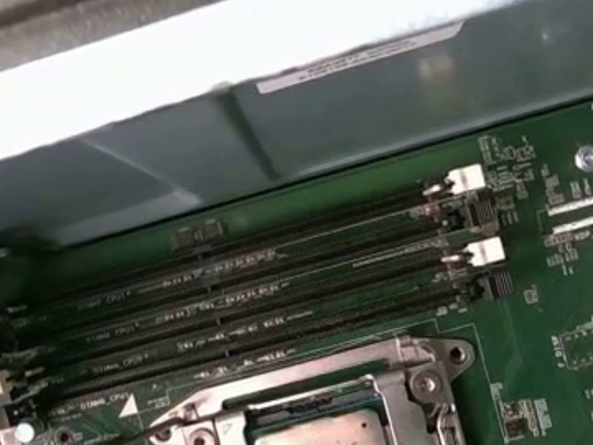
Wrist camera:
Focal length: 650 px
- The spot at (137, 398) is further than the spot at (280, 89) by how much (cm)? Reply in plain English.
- About 10 cm.
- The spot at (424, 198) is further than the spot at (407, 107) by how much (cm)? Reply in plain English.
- About 5 cm.
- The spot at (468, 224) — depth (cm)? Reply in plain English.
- Looks like 18 cm.
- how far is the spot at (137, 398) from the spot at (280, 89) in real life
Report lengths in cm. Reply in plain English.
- Roughly 13 cm.
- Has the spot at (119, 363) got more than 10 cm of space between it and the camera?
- yes
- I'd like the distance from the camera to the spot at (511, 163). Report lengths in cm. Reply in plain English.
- 20 cm or so.
